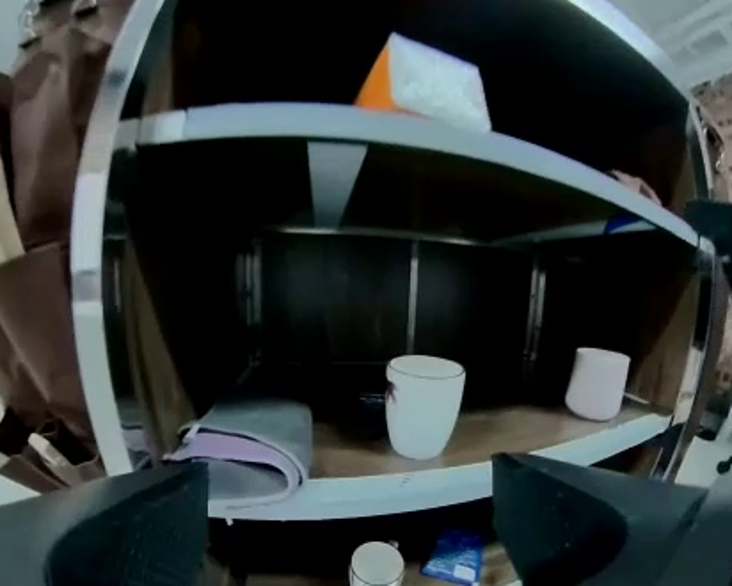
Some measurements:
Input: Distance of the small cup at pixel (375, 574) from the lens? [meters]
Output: 0.237
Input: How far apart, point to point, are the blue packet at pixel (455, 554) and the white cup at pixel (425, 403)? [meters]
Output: 0.376
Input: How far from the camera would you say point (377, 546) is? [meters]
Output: 0.283
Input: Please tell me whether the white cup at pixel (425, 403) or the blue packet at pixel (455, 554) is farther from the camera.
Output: blue packet
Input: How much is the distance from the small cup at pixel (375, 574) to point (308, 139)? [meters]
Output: 0.485
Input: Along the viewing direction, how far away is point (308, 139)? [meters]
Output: 0.184
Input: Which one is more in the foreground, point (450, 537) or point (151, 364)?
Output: point (151, 364)
